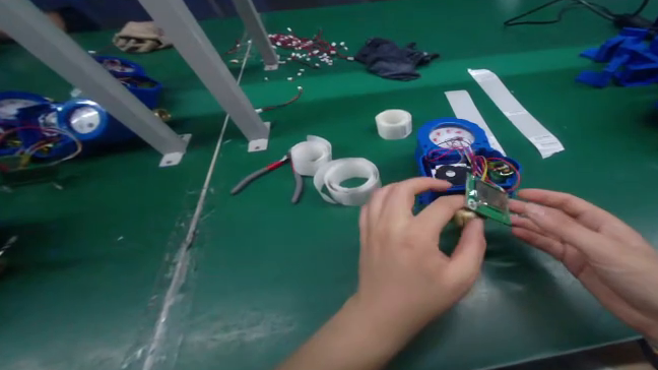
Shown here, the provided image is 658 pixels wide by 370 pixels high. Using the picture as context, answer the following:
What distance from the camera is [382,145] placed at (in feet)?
1.742

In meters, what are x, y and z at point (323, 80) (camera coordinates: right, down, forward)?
(-0.012, -0.302, 0.663)

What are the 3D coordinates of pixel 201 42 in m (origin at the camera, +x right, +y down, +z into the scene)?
(-0.150, -0.226, 0.380)

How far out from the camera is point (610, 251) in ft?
0.682

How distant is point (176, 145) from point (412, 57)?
0.505 meters

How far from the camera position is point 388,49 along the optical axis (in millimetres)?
613

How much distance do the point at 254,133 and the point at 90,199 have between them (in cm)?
26.4

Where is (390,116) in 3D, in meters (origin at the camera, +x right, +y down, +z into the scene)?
(0.101, -0.147, 0.488)

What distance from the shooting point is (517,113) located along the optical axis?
1.583 feet

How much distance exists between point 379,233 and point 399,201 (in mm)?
36

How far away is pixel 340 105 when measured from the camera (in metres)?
0.601

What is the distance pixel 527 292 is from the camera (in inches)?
13.42

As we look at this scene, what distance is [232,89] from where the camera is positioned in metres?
0.460

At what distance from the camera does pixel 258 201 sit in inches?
19.26

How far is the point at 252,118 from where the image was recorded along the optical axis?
0.534 meters
